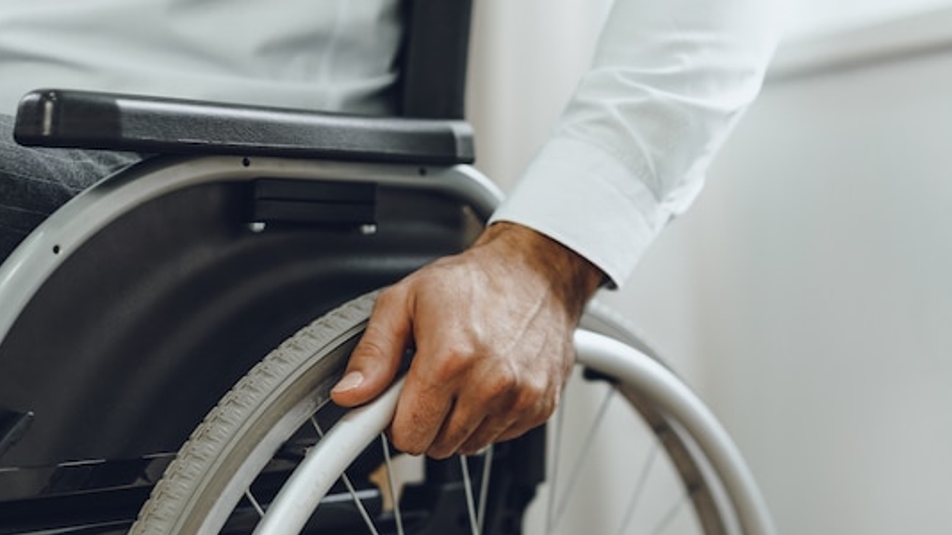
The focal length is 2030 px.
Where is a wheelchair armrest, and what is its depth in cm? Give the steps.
Location: (232, 129)
Edges: (18, 115), (471, 143)
Size in the image = sqrt((471 - 18)^2 + (143 - 115)^2) = 454 px
Physical size ≈ 28.1 cm
Distance from the camera = focal length * physical size / size in the image = 2030 * 28.1 / 454 = 125.6 cm
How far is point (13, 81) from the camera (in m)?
1.47
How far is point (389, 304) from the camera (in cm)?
131.7
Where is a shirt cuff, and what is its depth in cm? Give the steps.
Location: (587, 205)
Edges: (525, 172), (653, 239)
Size in the image = sqrt((653 - 525)^2 + (239 - 172)^2) = 144 px
Physical size ≈ 9.9 cm
Distance from the camera = focal length * physical size / size in the image = 2030 * 9.9 / 144 = 139.6 cm
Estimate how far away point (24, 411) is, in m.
1.26
